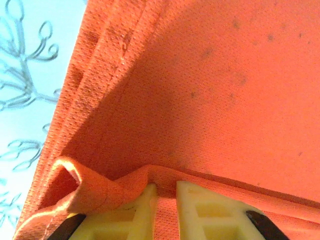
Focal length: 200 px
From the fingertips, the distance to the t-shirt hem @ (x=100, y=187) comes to 41 mm.
